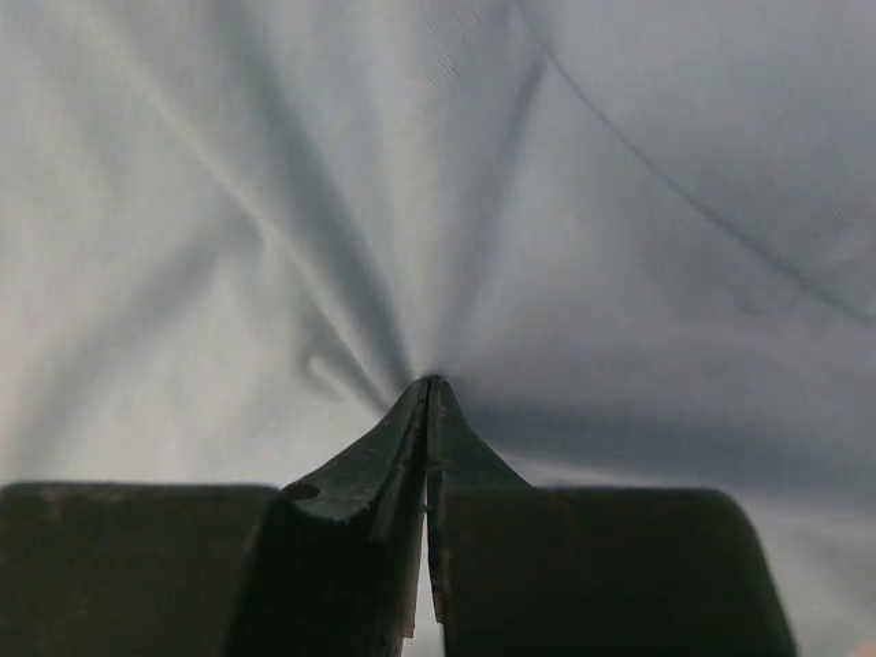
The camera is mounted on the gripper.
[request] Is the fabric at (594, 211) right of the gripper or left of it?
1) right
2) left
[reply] 1
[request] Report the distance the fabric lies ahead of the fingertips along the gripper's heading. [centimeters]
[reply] 1.4 cm
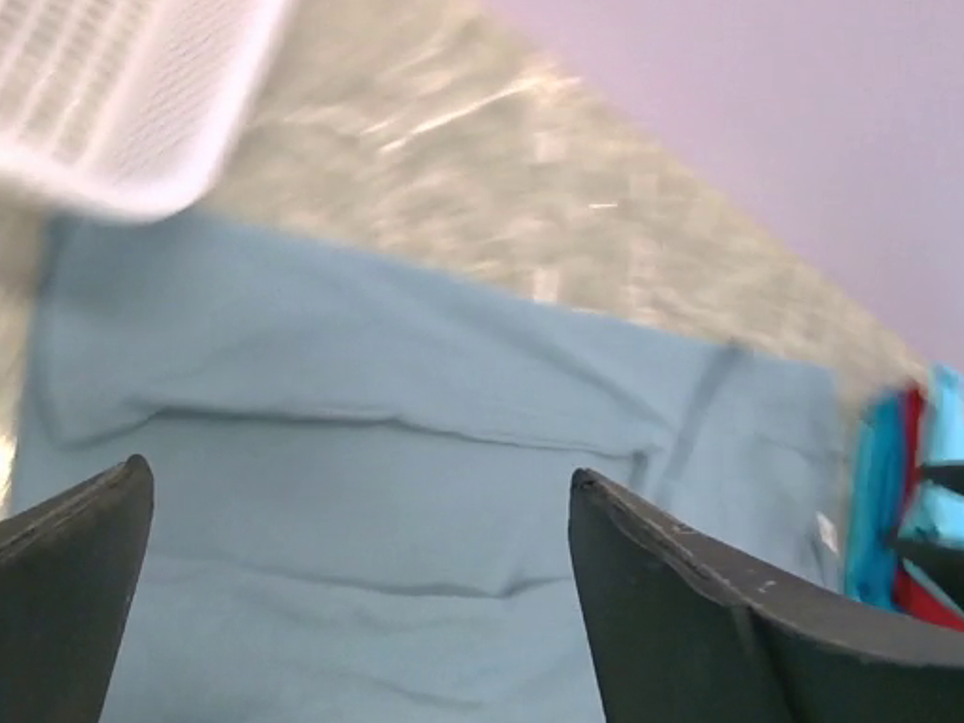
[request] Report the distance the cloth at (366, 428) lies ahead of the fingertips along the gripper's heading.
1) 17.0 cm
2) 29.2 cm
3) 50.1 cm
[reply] 1
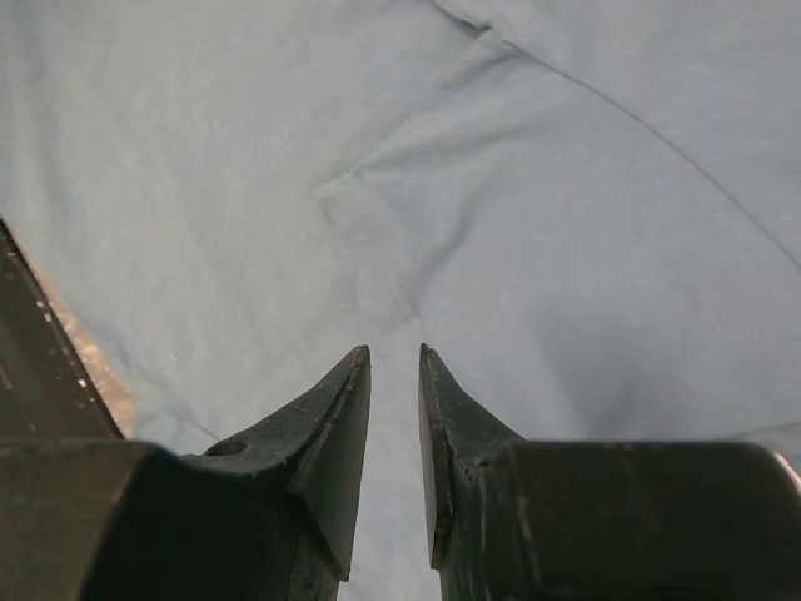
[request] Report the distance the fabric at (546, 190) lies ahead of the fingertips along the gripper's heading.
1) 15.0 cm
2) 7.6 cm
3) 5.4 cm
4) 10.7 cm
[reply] 4
